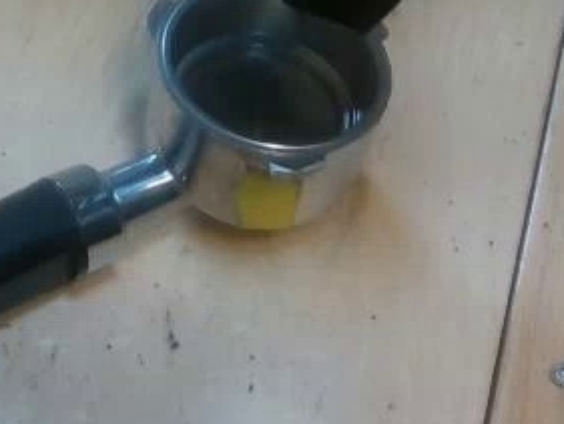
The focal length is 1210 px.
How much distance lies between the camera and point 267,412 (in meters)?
0.296

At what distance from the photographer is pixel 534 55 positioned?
0.372 m

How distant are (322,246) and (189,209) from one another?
36 millimetres

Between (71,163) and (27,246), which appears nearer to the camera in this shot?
(27,246)

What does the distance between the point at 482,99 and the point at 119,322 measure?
128 millimetres

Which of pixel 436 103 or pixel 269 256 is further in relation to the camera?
pixel 436 103

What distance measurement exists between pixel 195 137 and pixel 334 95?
5.4 centimetres

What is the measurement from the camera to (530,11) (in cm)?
38.0

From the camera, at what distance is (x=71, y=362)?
0.293 meters

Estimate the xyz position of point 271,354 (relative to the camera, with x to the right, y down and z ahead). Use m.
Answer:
(-0.002, 0.036, 0.304)

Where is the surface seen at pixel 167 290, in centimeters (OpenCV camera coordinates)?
(-2.9, 2.0, 30.8)

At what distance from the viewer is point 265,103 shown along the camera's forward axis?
1.032 feet

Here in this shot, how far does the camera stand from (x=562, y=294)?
329 mm

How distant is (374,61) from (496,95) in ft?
0.212

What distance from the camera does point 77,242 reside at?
0.287 meters

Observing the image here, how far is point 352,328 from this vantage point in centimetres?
31.2

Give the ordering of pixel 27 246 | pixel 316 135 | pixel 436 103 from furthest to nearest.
pixel 436 103 > pixel 316 135 > pixel 27 246

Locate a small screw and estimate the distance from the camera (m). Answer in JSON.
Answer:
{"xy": [562, 372], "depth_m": 0.316}

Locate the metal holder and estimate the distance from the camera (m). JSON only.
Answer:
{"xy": [271, 105], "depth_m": 0.315}
